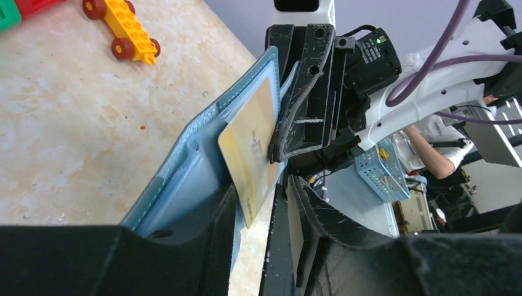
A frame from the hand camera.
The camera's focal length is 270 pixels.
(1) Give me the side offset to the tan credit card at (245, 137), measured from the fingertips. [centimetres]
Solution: left: 1.0 centimetres
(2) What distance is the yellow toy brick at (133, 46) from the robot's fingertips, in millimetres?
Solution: 302 millimetres
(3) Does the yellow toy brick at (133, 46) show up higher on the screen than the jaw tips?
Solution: yes
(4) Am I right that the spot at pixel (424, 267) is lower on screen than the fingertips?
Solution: yes
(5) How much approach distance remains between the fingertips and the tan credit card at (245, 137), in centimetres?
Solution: 1.1 centimetres
